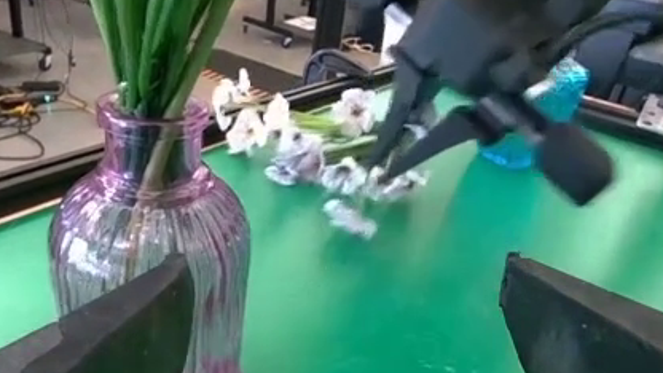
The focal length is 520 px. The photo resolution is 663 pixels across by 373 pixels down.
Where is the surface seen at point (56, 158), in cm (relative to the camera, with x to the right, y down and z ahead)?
(-18.1, -1.8, 32.9)

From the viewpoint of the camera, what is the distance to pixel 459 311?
284 millimetres

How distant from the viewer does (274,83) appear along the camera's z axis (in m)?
3.271

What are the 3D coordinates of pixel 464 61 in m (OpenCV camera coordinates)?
(0.059, -0.056, 0.235)

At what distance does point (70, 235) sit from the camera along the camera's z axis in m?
0.134

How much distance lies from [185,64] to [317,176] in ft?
0.853

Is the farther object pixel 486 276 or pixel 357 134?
pixel 357 134

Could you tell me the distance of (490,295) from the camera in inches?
11.82

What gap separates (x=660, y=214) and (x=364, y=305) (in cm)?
30.3

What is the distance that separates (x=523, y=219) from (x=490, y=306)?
123mm

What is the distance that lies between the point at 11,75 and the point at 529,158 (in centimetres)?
306.0

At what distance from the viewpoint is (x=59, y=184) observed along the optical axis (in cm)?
32.4

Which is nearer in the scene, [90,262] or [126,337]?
[126,337]

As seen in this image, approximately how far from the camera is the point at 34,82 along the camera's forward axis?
269.7 centimetres

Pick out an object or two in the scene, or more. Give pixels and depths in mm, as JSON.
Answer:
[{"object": "pink vase", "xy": [152, 235], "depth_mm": 134}]

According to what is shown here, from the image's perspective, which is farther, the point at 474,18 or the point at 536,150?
the point at 536,150

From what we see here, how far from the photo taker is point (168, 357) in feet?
0.291

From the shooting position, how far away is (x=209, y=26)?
0.394 ft
